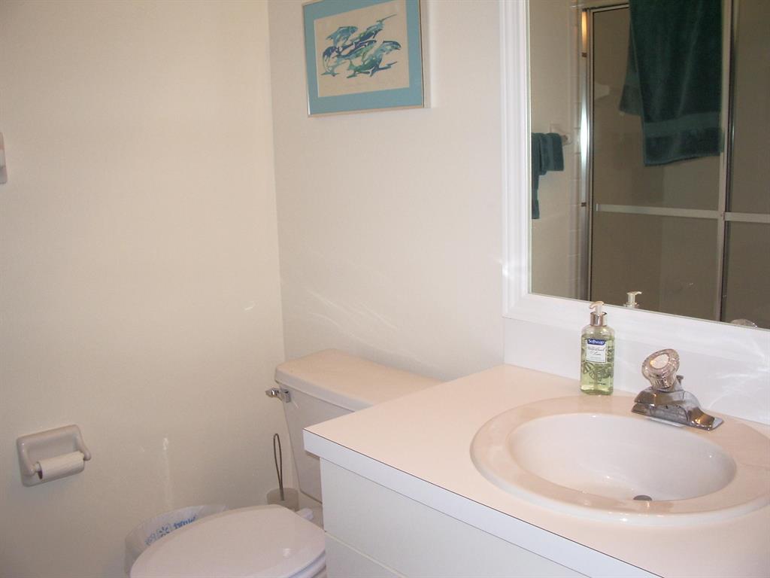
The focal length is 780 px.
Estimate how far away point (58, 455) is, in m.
1.975
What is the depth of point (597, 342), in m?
1.542
